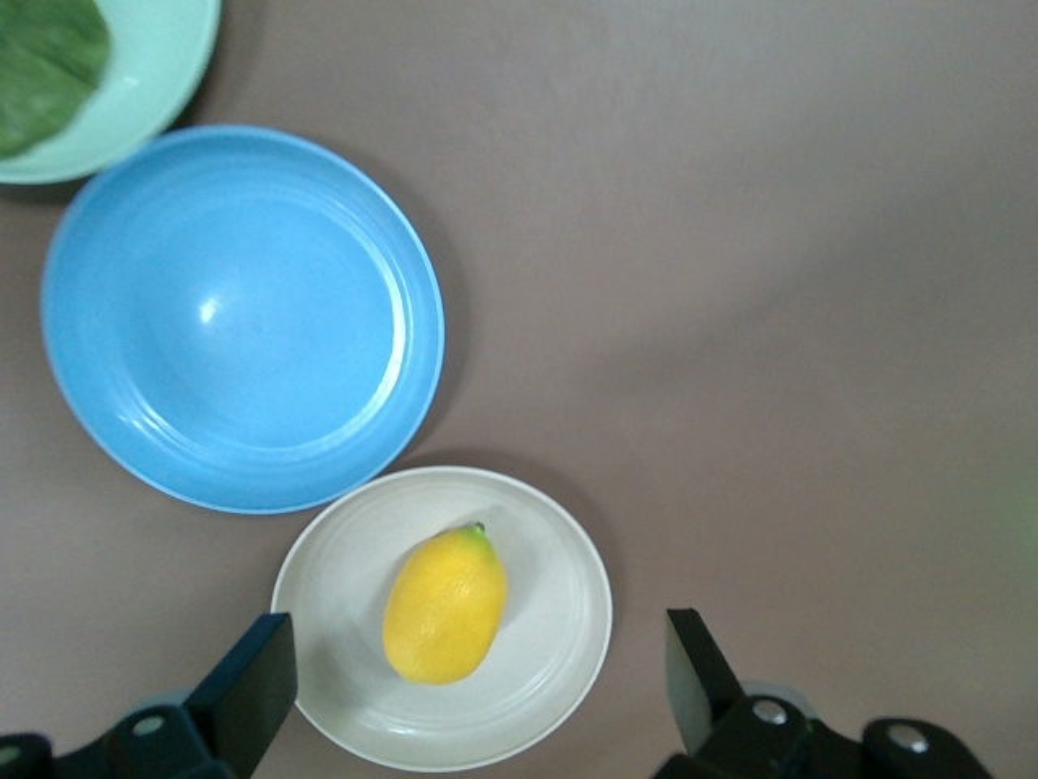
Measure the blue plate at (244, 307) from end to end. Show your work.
Real size ~ 19.0 cm
Endpoints: (138, 151), (349, 490)
Size in pixels = sqrt((349 - 138)**2 + (490 - 151)**2) = 399 px
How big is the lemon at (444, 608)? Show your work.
Real size ~ 8.0 cm
Endpoints: (424, 683), (467, 525)
Size in pixels = sqrt((467 - 424)**2 + (683 - 525)**2) = 164 px
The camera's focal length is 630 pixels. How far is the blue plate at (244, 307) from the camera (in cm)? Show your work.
Depth = focal length * real size / size in pixels = 630 * 19.0 / 399 = 30.0 cm
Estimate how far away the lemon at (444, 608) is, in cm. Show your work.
Depth = focal length * real size / size in pixels = 630 * 8.0 / 164 = 30.7 cm
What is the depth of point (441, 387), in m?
0.353
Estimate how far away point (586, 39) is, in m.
0.326
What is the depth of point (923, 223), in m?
0.362
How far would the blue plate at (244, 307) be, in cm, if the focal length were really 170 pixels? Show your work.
Depth = focal length * real size / size in pixels = 170 * 19.0 / 399 = 8.1 cm
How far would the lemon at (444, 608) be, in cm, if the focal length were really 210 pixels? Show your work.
Depth = focal length * real size / size in pixels = 210 * 8.0 / 164 = 10.2 cm
